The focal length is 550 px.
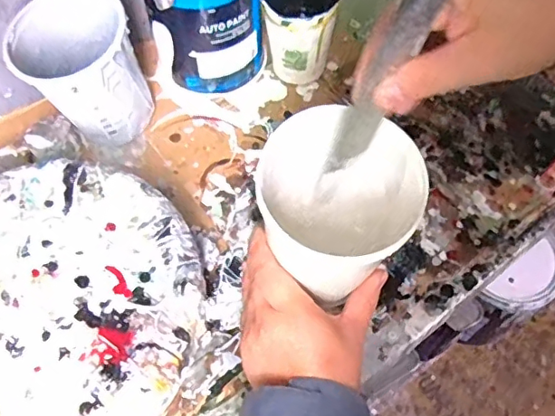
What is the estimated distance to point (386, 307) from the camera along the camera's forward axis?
0.442 m

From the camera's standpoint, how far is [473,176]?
19.99 inches

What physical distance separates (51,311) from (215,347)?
0.127m

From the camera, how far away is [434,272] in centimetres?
46.1

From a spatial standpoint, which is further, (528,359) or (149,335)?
(528,359)

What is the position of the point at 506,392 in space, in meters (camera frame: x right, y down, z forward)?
(0.532, 0.431, 1.281)

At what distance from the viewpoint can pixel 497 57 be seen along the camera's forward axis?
28.9 cm

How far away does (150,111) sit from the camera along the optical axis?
20.80 inches

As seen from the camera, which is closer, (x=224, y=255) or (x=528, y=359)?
(x=224, y=255)

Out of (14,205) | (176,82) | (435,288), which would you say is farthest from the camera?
(176,82)

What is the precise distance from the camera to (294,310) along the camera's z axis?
368 millimetres

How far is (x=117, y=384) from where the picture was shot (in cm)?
34.3

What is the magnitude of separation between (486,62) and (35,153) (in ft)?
1.254

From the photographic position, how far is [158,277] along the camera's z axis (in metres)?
0.382

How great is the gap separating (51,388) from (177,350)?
8.4 cm

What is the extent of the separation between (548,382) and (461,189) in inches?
40.36

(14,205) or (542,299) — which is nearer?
(14,205)

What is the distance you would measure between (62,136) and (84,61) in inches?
2.93

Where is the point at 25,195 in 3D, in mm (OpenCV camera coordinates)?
(-192, -9, 415)

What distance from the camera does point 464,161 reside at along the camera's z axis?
0.517 meters

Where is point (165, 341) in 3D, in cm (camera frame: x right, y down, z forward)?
(-7.5, 8.9, 36.0)

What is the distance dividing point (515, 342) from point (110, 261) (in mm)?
1190

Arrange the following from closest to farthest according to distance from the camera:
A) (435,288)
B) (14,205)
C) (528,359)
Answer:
(14,205)
(435,288)
(528,359)
